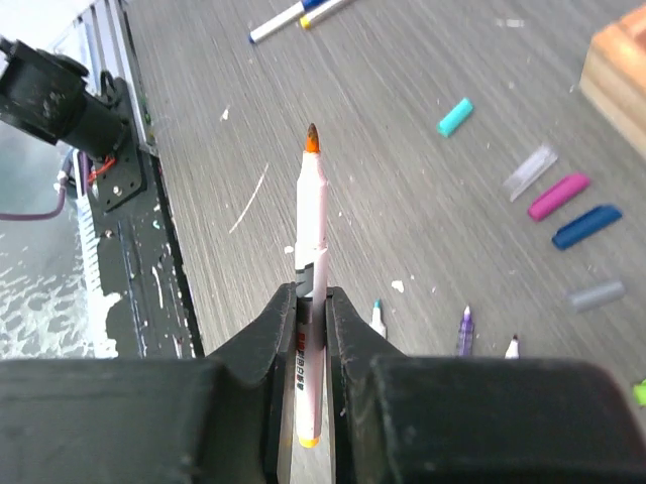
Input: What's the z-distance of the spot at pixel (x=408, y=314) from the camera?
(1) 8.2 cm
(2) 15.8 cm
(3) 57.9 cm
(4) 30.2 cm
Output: 4
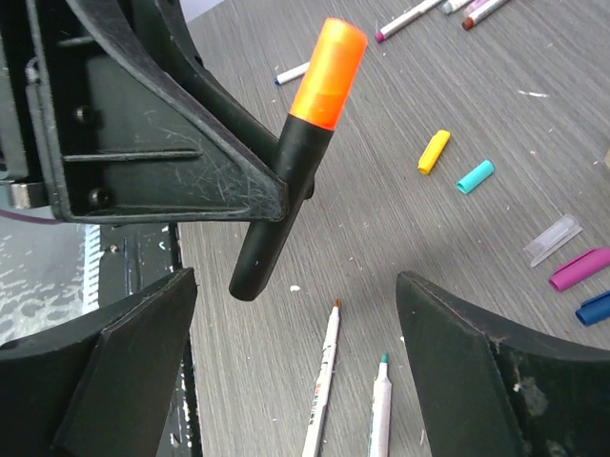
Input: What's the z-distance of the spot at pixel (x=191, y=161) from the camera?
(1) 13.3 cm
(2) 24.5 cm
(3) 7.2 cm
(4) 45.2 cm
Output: 1
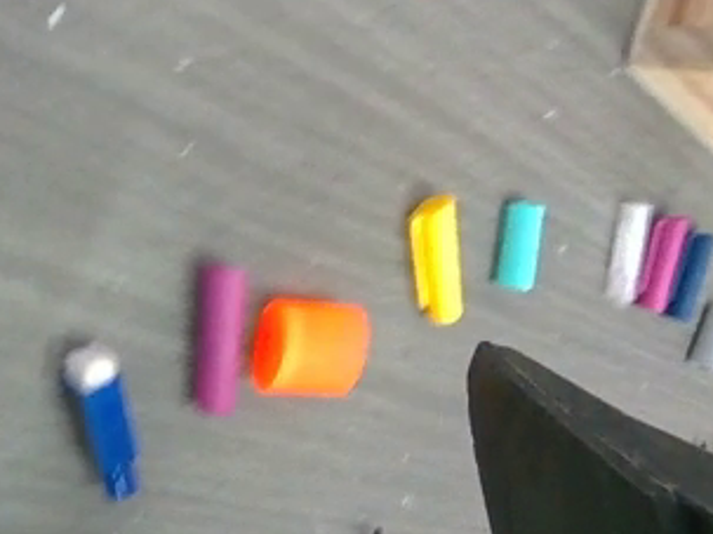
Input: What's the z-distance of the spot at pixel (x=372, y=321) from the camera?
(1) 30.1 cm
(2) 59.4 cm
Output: 1
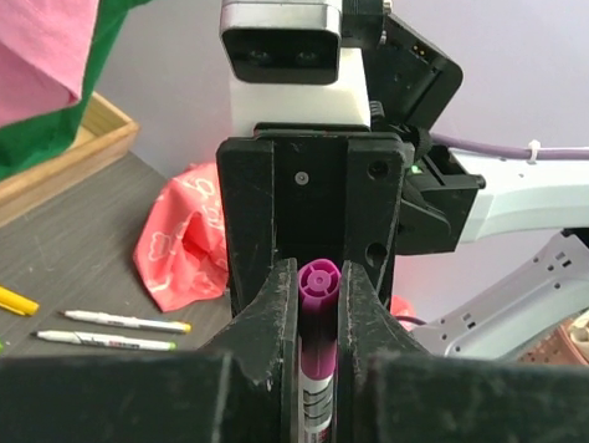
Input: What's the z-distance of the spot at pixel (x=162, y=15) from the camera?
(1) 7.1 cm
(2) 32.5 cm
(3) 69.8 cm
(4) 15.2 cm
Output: 3
